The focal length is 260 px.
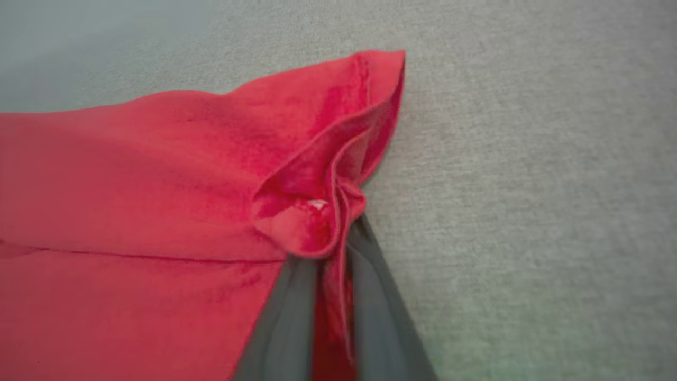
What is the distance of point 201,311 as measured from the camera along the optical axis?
8.8cm

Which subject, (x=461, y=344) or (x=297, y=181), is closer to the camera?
(x=461, y=344)

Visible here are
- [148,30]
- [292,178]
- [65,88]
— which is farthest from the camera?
[148,30]

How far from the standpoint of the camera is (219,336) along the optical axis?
0.083 m

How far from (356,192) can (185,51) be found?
18.2 centimetres

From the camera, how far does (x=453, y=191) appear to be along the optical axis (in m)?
0.093

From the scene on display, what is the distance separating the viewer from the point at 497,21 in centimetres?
13.7

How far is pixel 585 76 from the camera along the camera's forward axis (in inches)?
4.25

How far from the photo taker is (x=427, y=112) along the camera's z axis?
112 mm

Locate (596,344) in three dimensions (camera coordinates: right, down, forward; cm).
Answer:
(7.1, 4.3, 6.5)

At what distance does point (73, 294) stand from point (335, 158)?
0.120m

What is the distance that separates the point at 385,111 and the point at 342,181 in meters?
0.034

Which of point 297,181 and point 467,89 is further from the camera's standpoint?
point 467,89

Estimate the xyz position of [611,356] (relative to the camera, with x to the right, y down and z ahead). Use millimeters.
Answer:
(74, 46, 63)

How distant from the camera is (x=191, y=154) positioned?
0.115m

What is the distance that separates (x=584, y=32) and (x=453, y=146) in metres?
0.106

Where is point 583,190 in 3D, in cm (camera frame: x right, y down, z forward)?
(8.5, 0.1, 8.4)

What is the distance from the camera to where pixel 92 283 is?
0.101m

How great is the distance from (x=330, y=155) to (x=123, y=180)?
10.0 cm

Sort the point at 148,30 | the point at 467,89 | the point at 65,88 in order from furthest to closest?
1. the point at 148,30
2. the point at 65,88
3. the point at 467,89

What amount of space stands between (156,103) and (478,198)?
15.6 centimetres

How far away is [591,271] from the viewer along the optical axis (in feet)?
0.239

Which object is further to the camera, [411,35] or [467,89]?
[411,35]
